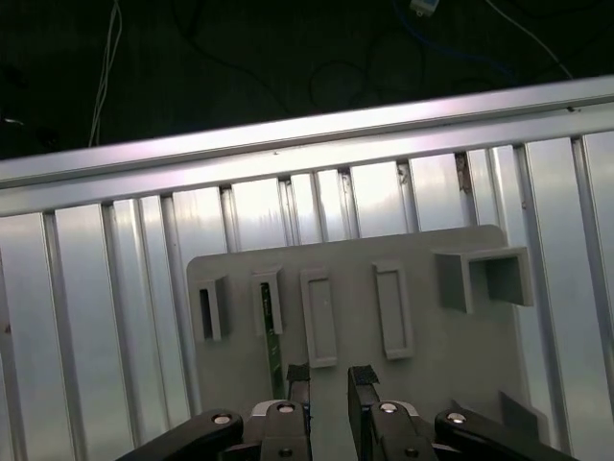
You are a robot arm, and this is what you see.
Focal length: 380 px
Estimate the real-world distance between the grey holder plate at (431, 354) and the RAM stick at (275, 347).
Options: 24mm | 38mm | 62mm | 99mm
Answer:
99mm
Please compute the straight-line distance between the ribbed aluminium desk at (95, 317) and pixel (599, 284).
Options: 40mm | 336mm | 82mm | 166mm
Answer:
336mm
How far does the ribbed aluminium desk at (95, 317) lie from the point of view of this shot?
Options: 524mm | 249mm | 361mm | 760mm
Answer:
249mm
